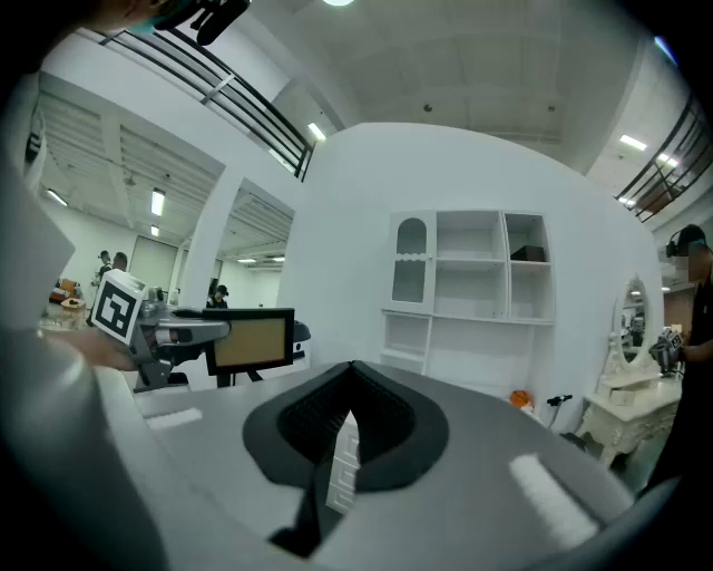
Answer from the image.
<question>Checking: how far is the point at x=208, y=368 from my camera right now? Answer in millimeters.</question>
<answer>I'd say 206 millimeters.</answer>
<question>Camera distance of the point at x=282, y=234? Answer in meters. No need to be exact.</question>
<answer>The point at x=282, y=234 sits about 3.29 meters away.</answer>
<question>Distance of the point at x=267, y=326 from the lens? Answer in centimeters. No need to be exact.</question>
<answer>Close to 28 centimeters.</answer>
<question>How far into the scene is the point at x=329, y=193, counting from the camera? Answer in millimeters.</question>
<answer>Roughly 1791 millimeters.</answer>
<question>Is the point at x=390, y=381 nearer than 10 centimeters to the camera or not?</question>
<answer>Yep.</answer>
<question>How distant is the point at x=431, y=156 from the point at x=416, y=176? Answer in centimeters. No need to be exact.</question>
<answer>Estimated: 28 centimeters.</answer>
